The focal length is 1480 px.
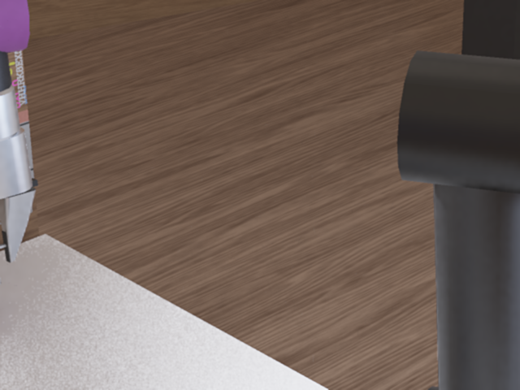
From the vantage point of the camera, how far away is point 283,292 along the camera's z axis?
3.15m

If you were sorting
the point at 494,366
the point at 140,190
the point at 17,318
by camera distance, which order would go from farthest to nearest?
the point at 140,190
the point at 17,318
the point at 494,366

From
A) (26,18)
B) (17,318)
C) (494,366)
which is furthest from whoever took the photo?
(17,318)

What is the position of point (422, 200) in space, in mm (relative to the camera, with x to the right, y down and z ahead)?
(387, 13, 3541)

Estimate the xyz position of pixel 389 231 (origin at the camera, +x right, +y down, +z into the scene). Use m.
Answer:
(0.297, 0.083, 3.397)

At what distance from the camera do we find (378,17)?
4.77m

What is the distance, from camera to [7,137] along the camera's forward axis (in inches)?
49.83

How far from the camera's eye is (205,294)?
10.317 feet

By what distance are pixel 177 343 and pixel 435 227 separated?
24.70 inches

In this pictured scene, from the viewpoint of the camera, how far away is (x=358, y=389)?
110.34 inches

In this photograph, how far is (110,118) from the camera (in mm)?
4040

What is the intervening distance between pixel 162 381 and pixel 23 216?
1.098 feet

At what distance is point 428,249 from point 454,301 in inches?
87.67

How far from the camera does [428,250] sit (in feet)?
10.85

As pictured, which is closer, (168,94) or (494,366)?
(494,366)

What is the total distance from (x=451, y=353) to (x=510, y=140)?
0.22 m

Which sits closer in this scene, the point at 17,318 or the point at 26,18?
the point at 26,18

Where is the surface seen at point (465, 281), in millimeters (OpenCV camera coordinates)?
(150, 63, 1079)

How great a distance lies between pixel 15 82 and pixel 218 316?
4.283 feet

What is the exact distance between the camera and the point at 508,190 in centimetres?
101.0

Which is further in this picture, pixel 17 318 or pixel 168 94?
pixel 168 94

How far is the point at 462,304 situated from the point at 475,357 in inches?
2.10

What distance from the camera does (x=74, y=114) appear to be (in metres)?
4.07
